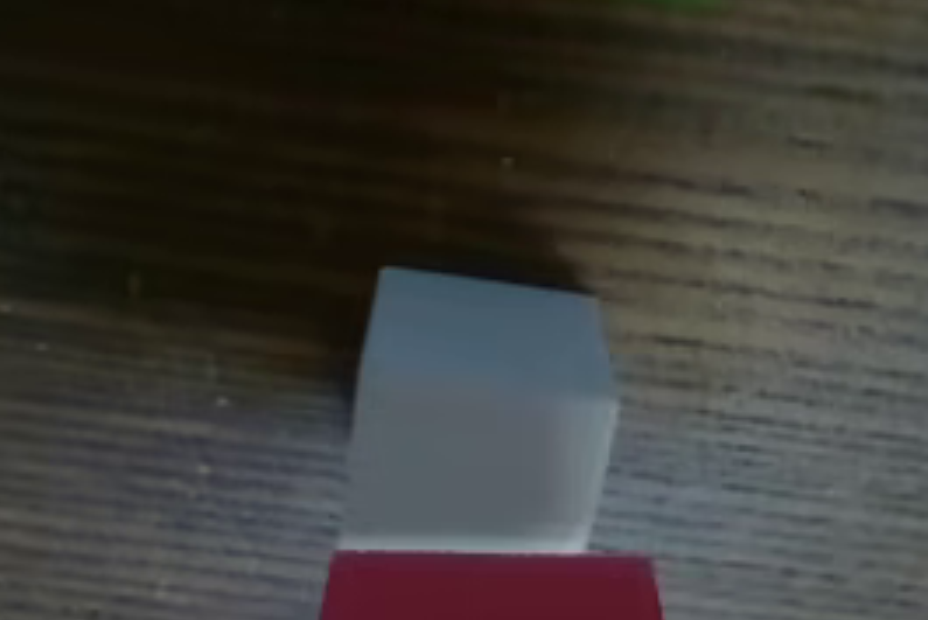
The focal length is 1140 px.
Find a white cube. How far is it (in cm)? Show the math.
Location: (485, 369)
Endpoints: (355, 406), (612, 435)
Apparent size = √((612 − 355)² + (435 − 406)²) = 259 px
Physical size ≈ 2.6 cm
Depth = focal length × physical size / apparent size = 1140 × 2.6 / 259 = 11.4 cm
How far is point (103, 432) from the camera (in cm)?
14.1
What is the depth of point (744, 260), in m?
0.132
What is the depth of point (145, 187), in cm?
12.8
